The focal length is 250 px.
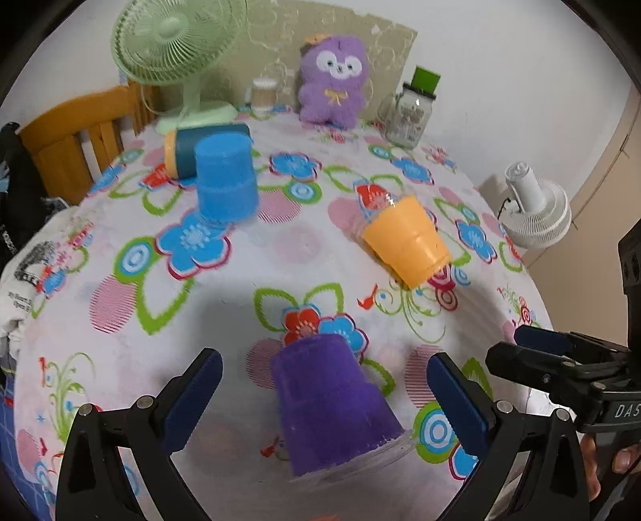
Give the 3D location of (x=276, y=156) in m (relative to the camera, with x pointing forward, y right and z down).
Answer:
(0.328, -0.069, -0.182)

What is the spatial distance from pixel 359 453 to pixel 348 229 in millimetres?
222

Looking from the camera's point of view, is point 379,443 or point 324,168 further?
point 324,168

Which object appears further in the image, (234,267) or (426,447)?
(234,267)

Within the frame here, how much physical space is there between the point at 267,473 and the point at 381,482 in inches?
3.27

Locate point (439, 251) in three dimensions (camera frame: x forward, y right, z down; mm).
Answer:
(198, 103, -25)

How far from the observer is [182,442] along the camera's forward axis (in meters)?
0.063

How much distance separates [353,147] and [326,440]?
0.434 meters

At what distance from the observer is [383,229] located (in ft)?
0.682

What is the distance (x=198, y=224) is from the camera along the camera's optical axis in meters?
0.230

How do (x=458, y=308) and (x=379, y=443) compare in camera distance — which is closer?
(x=379, y=443)

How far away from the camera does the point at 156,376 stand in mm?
143

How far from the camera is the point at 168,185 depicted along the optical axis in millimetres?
256

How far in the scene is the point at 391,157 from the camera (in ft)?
1.334

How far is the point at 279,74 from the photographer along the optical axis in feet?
1.325

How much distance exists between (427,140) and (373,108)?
6.60 inches

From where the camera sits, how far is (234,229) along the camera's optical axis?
0.234 metres

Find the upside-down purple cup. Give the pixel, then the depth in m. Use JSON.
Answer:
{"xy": [335, 405], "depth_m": 0.107}
